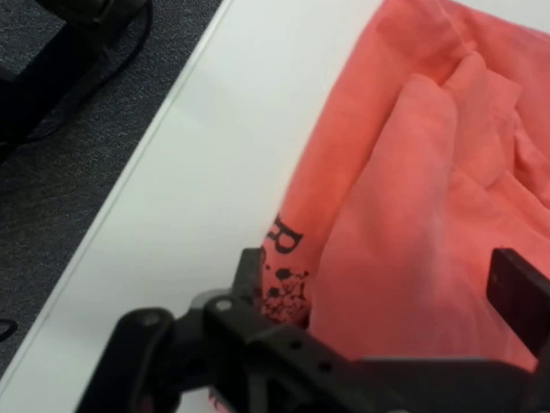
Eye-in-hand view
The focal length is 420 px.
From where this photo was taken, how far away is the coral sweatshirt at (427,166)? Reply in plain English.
The coral sweatshirt at (427,166) lies at roughly 16.8 cm from the camera.
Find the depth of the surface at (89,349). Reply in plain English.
The surface at (89,349) appears at a camera distance of 18.1 cm.
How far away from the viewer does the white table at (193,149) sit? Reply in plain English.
The estimated depth of the white table at (193,149) from the camera is 17.9 cm.
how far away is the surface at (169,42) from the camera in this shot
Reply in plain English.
The surface at (169,42) is at a depth of 84.7 cm.
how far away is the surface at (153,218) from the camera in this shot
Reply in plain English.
The distance between the lens and the surface at (153,218) is 17.9 cm.
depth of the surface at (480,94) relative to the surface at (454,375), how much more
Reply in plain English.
Taking the surface at (454,375) as the reference, the surface at (480,94) is farther away by 9.8 cm.
